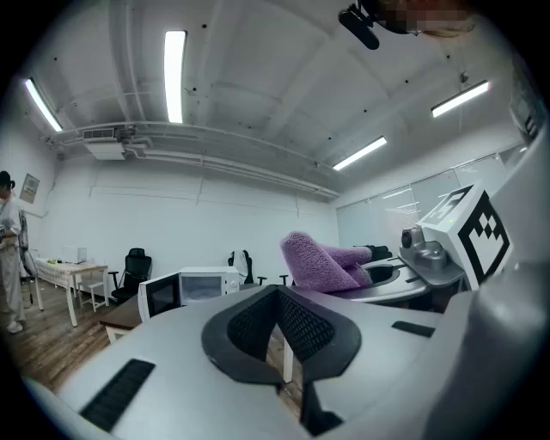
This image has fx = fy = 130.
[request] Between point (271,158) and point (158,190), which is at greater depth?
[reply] point (271,158)
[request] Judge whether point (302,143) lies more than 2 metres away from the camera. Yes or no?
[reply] yes
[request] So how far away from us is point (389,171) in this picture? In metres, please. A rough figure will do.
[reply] about 2.6 metres
